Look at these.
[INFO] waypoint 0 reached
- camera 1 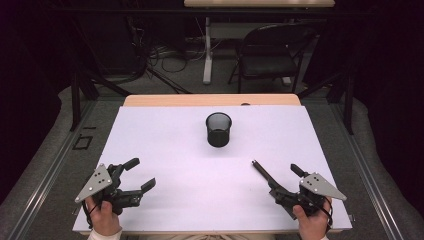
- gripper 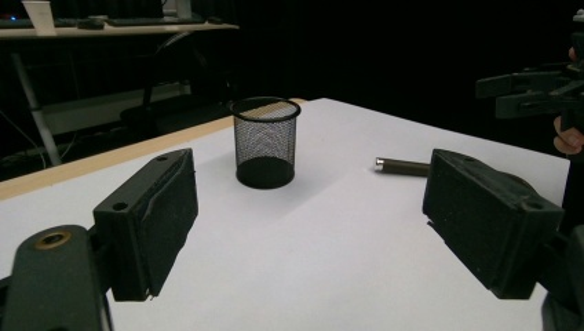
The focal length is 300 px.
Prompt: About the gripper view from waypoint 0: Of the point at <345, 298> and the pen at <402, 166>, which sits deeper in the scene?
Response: The pen at <402, 166>

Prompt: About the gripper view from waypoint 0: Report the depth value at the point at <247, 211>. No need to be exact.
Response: 35 cm

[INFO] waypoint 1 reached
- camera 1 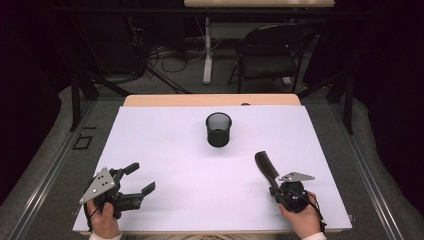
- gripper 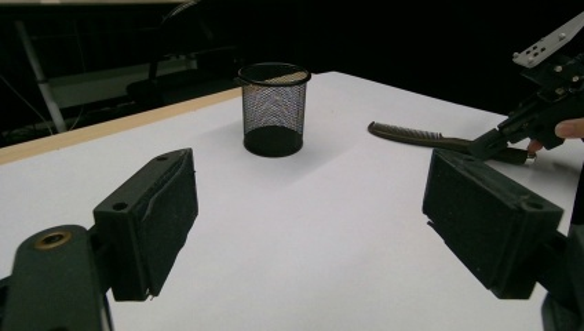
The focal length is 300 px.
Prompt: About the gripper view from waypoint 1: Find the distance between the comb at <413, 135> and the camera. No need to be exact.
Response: 43 cm

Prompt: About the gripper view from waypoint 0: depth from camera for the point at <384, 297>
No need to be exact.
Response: 26 cm

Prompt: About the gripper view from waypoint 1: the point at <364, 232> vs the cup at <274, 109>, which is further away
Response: The cup at <274, 109>

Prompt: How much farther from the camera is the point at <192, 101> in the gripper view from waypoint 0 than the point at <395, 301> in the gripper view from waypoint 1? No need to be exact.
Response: 116 cm

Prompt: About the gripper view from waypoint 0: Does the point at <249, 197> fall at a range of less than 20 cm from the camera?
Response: No

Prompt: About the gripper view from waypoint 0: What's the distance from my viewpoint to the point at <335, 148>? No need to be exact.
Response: 51 cm

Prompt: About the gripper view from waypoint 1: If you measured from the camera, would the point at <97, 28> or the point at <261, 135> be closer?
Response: The point at <261, 135>

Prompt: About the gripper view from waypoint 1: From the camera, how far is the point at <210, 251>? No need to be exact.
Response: 26 cm

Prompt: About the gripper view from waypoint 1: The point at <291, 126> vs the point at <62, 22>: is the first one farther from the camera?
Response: No

